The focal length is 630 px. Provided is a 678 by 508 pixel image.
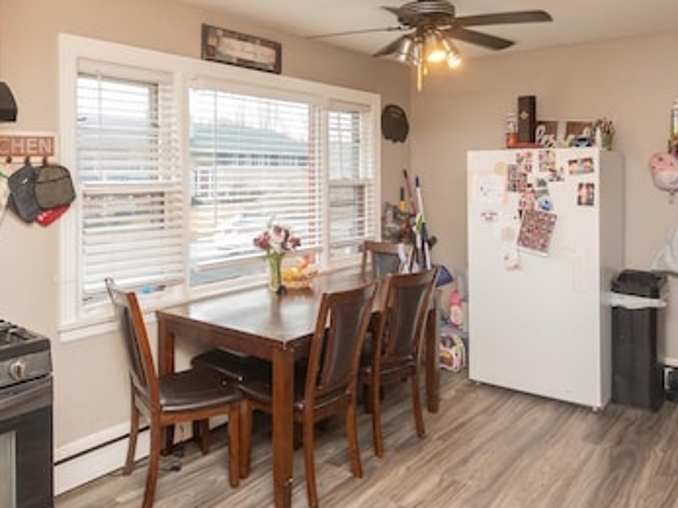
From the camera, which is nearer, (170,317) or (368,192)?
(170,317)

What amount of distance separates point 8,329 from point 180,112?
5.35 feet

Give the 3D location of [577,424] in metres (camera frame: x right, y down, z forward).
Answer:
(1.43, 1.03, 3.85)

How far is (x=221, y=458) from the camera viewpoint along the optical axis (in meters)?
3.30

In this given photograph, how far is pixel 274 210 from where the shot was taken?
4.18 m

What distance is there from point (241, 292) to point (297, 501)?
1.34 meters

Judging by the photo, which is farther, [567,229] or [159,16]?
[567,229]

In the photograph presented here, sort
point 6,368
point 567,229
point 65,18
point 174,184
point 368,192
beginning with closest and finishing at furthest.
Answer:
point 6,368
point 65,18
point 174,184
point 567,229
point 368,192

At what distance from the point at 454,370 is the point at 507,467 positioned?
5.28 ft

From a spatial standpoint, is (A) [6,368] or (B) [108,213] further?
(B) [108,213]

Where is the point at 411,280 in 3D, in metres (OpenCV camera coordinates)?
(0.36, 0.14, 3.25)

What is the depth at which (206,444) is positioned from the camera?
3354mm

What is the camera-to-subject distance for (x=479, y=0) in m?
3.48

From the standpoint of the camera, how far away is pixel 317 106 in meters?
4.43

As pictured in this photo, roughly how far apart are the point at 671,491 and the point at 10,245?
128 inches

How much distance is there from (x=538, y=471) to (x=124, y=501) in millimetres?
2034

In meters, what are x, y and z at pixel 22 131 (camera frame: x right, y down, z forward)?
(-1.39, -0.53, 2.71)

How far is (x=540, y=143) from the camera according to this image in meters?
4.70

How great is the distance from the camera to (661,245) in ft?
14.6

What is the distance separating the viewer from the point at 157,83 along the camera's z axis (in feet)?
11.0

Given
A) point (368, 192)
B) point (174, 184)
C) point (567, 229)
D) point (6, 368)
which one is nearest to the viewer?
point (6, 368)

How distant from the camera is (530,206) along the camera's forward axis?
4178 mm

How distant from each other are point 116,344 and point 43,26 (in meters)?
1.54
